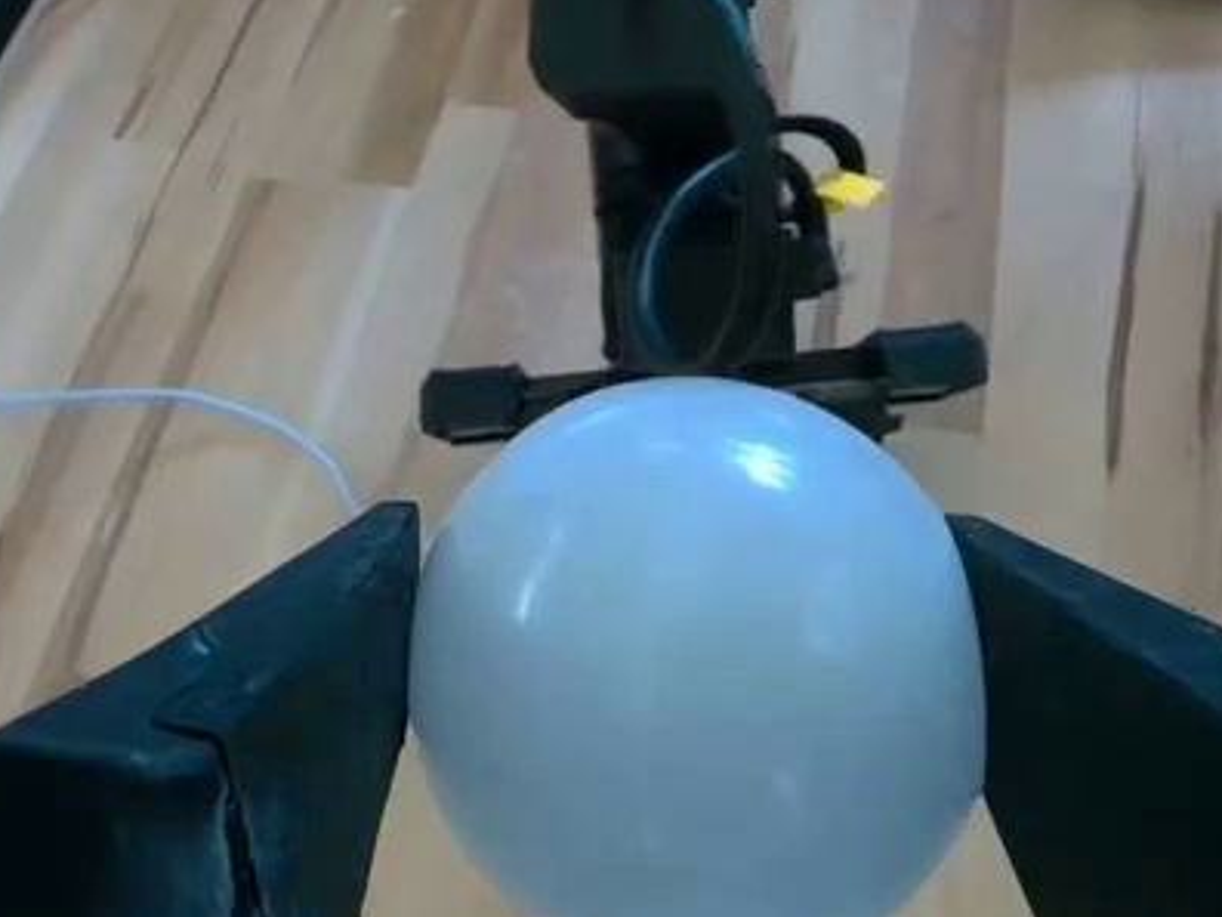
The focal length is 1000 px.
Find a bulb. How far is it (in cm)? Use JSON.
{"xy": [695, 649], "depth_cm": 8.3}
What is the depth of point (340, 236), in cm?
47.3
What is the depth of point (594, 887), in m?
0.086
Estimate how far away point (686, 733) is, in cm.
8.2
